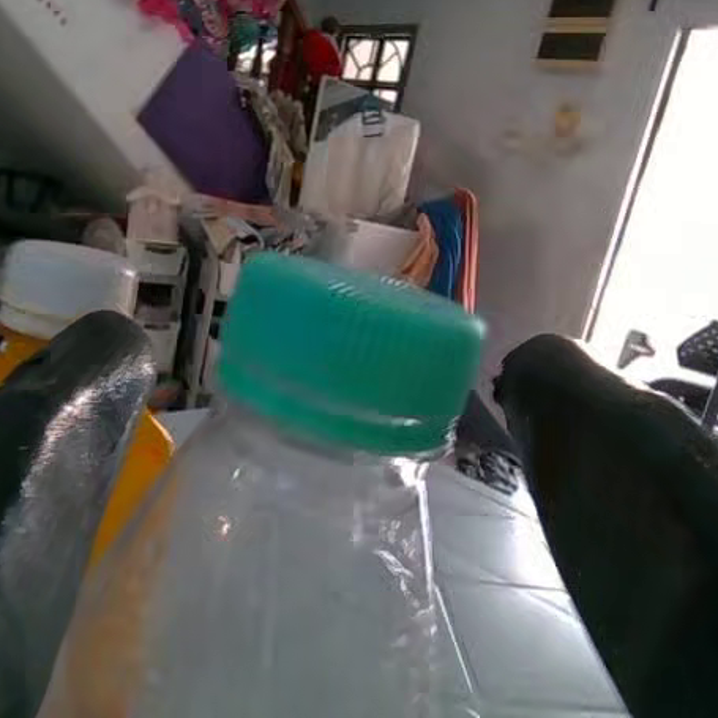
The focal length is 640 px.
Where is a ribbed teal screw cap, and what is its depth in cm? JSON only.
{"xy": [352, 359], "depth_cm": 7.9}
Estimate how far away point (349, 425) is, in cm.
8.2
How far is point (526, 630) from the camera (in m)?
0.383
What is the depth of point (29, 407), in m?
0.068
